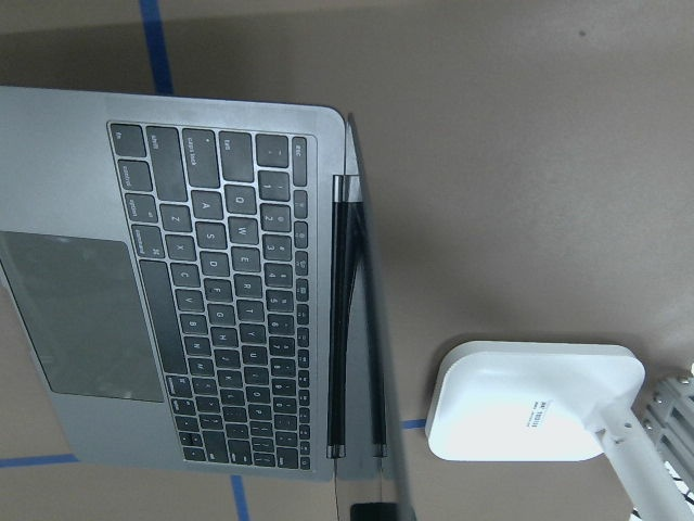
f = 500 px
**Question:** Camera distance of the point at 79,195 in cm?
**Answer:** 21.3

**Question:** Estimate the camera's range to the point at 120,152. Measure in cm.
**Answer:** 20.1

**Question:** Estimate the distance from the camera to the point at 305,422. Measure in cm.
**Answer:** 28.3

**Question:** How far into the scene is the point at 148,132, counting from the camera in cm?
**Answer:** 19.6

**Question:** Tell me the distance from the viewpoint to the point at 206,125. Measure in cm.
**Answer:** 19.4

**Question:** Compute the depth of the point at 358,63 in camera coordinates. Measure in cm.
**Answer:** 29.4

